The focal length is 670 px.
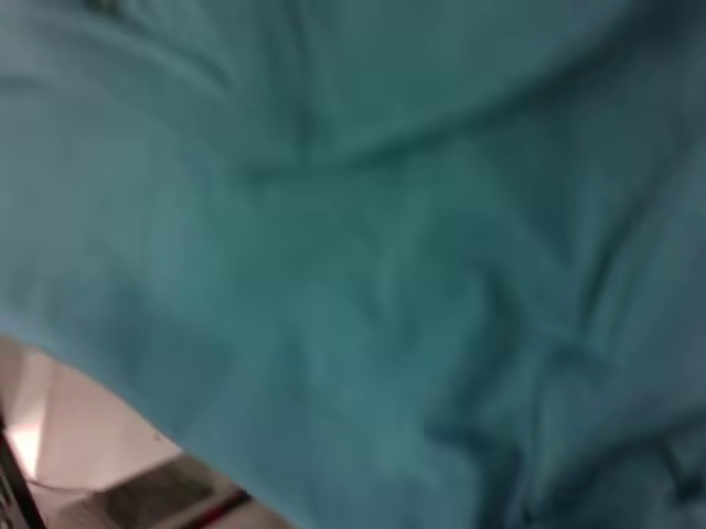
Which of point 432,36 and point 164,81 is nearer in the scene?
point 432,36

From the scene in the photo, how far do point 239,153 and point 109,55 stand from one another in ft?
0.25

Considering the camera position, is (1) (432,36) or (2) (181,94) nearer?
(1) (432,36)

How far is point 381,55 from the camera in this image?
21.2 centimetres

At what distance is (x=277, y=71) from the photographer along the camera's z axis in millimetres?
232

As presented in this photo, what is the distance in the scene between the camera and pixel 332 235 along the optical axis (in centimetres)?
23.1

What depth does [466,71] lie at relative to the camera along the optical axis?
0.20 metres

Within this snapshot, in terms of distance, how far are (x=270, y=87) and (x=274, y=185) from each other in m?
0.03

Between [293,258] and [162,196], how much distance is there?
0.209ft

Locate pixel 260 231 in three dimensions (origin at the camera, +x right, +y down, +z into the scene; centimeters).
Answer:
(-3.6, -1.3, 24.3)

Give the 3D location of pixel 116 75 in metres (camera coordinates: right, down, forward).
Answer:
(-0.096, -0.076, 0.268)

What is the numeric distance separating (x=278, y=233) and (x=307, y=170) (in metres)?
0.03

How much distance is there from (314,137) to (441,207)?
51 millimetres

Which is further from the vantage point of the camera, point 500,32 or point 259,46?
point 259,46

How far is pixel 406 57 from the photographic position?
0.679ft

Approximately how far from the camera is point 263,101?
9.26 inches

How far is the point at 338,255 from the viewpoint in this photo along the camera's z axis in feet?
0.76

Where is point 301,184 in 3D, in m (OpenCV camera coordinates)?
(-0.020, -0.029, 0.234)

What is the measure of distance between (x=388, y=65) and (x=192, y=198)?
9.4 cm

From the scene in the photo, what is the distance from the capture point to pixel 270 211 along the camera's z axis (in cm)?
24.0

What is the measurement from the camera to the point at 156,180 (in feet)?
0.86
